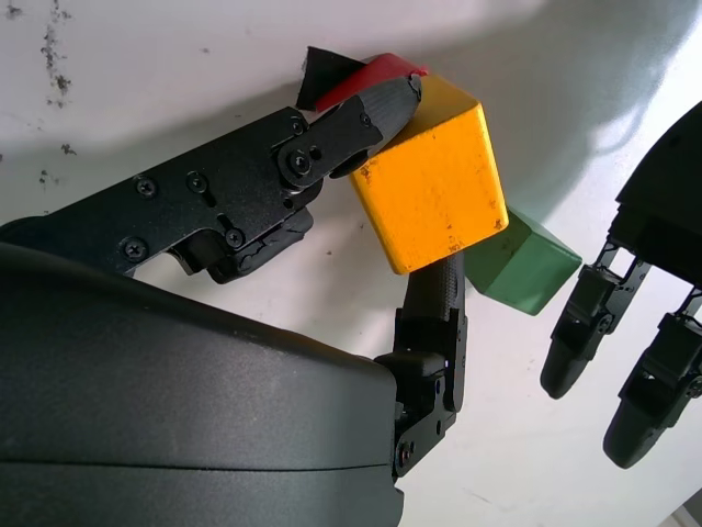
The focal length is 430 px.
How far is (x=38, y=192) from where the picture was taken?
8.08 inches

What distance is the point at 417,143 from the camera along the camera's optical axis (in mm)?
125

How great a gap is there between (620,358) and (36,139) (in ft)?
1.404

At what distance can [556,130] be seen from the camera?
249 mm

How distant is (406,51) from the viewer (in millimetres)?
208

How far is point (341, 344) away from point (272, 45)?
18.8 cm

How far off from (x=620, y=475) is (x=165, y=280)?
1.657 feet

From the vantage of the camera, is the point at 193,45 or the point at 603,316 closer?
the point at 193,45

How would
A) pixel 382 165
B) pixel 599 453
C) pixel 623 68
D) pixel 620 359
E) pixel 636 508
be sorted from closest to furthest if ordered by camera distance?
pixel 382 165 → pixel 623 68 → pixel 620 359 → pixel 599 453 → pixel 636 508

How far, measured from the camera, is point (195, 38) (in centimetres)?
18.7

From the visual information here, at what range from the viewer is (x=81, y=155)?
201mm

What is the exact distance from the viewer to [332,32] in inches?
7.74

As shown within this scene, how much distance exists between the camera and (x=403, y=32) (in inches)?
8.00

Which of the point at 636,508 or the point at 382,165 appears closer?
the point at 382,165

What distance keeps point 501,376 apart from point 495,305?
0.072 m

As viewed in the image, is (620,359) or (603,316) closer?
(603,316)

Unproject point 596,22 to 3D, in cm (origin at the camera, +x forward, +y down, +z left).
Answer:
(22.2, -12.6, -12.3)

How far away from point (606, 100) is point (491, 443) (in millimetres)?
292

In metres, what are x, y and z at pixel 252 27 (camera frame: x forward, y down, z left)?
(0.189, -0.105, 0.047)

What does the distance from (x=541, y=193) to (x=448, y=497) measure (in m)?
0.314

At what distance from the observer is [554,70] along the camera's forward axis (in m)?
0.230

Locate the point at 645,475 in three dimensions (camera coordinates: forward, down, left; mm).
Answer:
(478, 237, -320)

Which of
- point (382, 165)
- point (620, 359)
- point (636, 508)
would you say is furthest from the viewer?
point (636, 508)
